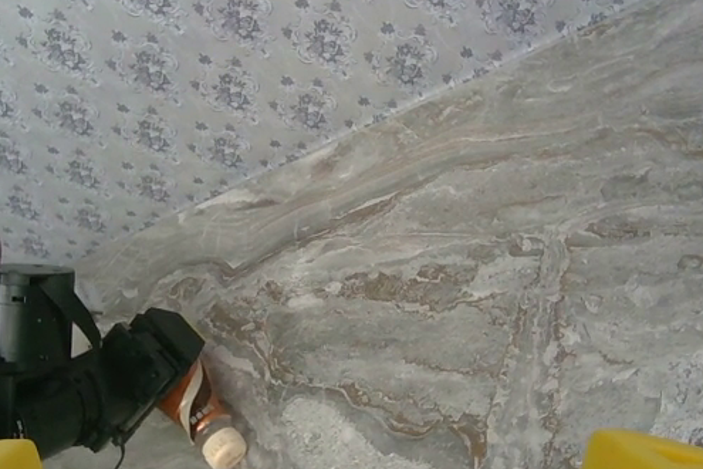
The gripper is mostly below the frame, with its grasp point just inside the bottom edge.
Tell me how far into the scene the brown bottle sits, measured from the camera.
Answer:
0.449 meters
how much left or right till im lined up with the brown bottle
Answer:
left: 0.092 meters
